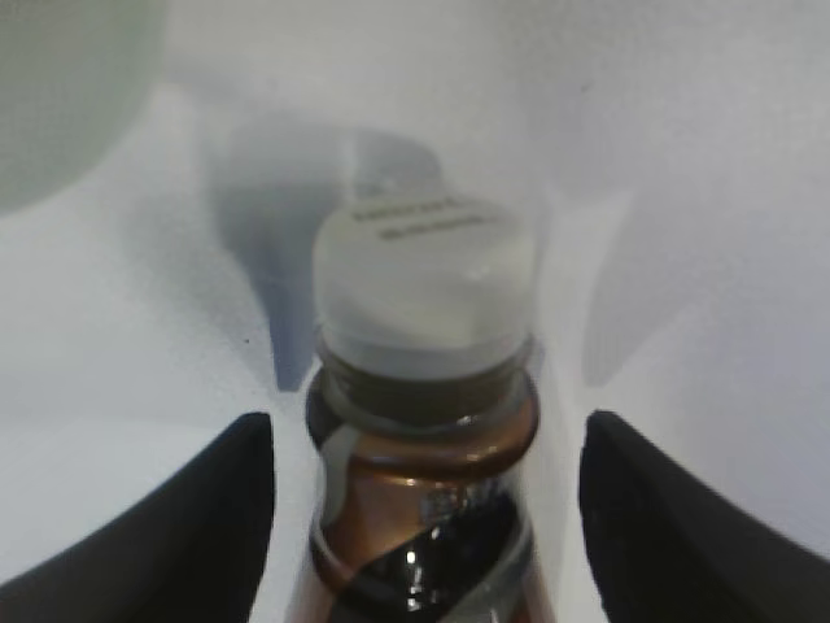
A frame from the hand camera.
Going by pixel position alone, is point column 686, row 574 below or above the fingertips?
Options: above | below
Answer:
below
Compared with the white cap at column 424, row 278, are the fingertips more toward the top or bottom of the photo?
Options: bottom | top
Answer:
bottom
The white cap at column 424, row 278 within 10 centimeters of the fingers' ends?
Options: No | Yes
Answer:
Yes
